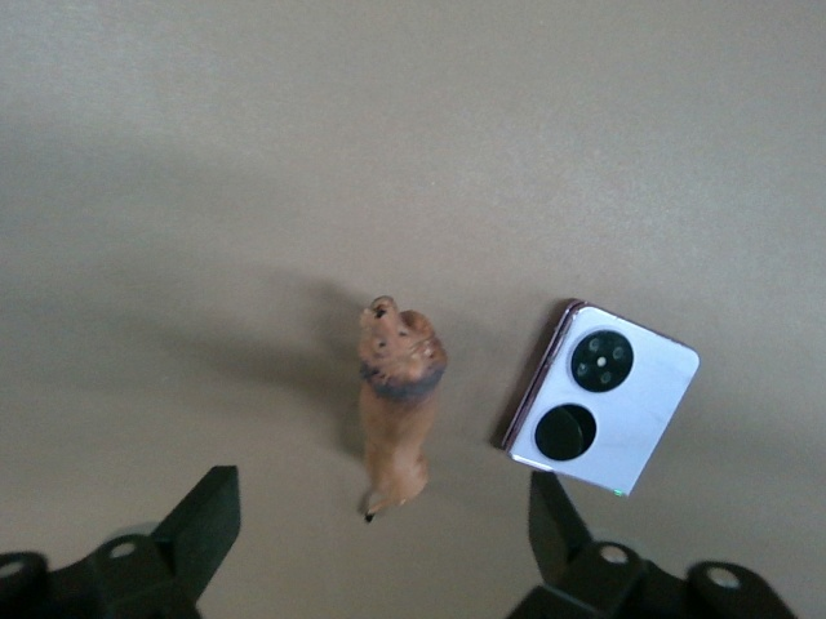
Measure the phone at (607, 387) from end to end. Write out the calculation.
True size ≈ 7.7 cm
Edges: (566, 473), (637, 326)
Size in the image = √((637 - 566)² + (473 - 326)²) = 163 px
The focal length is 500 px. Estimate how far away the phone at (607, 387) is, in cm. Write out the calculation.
Distance from the camera = focal length · true size / size in the image = 500 · 7.7 / 163 = 23.6 cm
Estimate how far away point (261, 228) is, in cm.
21.9
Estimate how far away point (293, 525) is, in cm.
25.2
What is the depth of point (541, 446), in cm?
23.3
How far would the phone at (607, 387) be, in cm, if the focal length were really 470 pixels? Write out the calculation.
Distance from the camera = focal length · true size / size in the image = 470 · 7.7 / 163 = 22.2 cm
